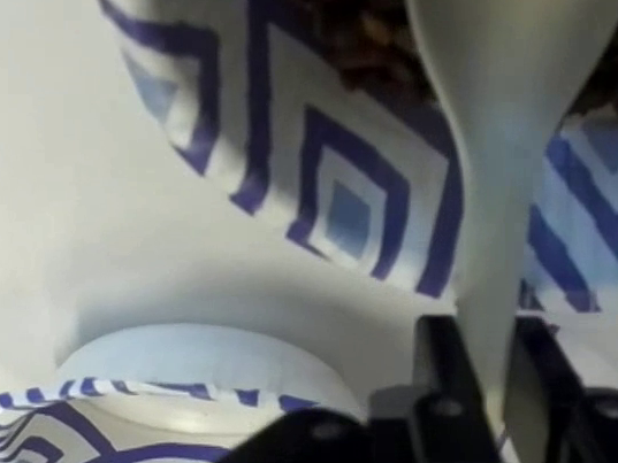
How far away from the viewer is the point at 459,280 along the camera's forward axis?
15.8cm

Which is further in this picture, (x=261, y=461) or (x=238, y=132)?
(x=238, y=132)

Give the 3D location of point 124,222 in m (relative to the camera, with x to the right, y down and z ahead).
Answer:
(-0.049, -0.002, 0.229)

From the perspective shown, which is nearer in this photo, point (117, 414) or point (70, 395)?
point (70, 395)

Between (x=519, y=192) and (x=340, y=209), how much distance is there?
0.106ft

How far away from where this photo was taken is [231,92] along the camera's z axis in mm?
138

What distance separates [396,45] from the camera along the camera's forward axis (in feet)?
0.488

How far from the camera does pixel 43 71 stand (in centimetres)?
18.3

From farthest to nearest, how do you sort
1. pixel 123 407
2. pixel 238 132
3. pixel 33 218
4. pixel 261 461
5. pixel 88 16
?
pixel 123 407 → pixel 33 218 → pixel 88 16 → pixel 238 132 → pixel 261 461

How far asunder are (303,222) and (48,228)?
107 mm

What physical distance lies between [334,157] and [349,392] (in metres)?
0.148

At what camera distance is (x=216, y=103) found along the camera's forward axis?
0.136 metres

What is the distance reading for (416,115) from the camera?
16.3 cm

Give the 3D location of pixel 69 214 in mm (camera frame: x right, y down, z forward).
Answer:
(-64, -4, 228)

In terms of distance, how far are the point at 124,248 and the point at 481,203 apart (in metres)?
0.123

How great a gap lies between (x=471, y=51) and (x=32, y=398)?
164 millimetres

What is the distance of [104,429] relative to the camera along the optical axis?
330 millimetres

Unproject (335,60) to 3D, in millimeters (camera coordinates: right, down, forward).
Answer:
(5, -30, 152)

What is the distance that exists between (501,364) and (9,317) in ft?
0.603

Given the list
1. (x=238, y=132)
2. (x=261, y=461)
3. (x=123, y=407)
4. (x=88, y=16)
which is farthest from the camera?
(x=123, y=407)

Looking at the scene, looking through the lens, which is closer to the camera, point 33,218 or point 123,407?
point 33,218

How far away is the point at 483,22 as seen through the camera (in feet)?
0.462

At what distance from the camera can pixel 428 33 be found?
5.53 inches
